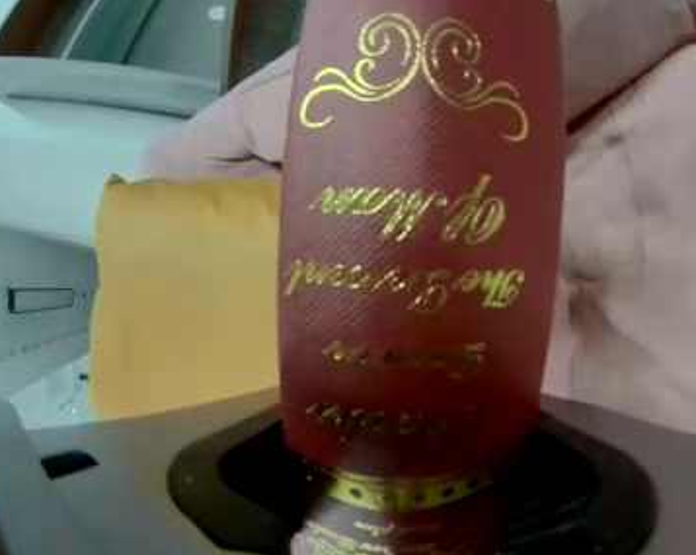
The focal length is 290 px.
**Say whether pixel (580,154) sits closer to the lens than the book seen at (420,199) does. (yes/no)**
no

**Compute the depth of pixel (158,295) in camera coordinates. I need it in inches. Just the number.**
11.8

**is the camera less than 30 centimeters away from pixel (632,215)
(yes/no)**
yes

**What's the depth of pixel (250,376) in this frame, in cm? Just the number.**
27.5

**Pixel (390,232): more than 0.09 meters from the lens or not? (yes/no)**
no

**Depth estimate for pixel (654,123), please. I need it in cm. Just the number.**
9.5

